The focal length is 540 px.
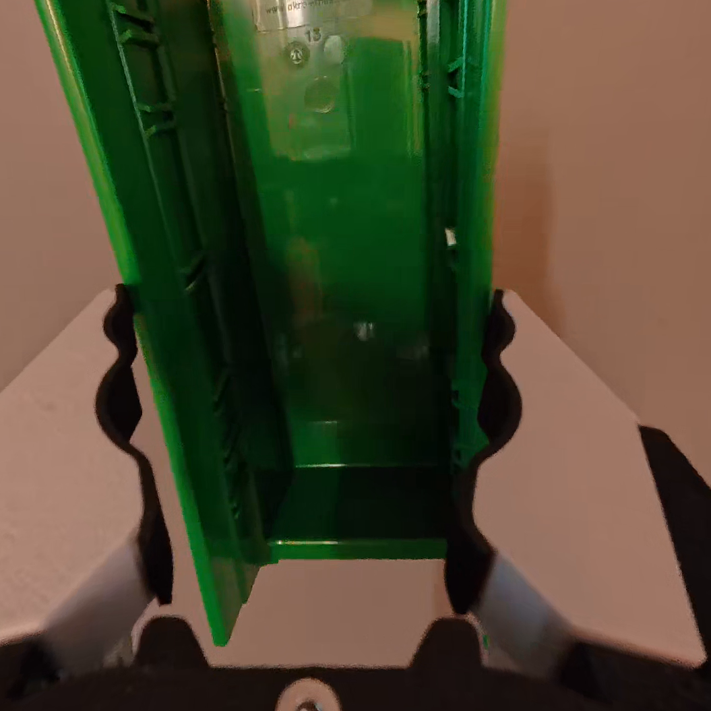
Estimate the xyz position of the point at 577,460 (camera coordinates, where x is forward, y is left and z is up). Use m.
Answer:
(0.086, -0.033, -0.016)

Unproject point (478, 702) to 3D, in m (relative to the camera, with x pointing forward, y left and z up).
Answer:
(0.053, -0.011, -0.032)

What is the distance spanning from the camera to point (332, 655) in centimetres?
40.0

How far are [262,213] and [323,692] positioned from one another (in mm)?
166

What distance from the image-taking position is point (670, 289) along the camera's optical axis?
27.2cm

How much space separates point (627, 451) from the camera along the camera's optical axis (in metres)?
0.088

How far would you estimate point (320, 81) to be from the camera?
174mm

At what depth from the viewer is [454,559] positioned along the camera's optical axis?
79mm

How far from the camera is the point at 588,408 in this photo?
96mm

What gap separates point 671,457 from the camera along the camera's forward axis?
8.8cm

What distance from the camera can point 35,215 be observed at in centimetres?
25.5

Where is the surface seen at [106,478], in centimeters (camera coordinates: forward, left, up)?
(7.6, 3.7, -1.8)

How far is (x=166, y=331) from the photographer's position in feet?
0.469
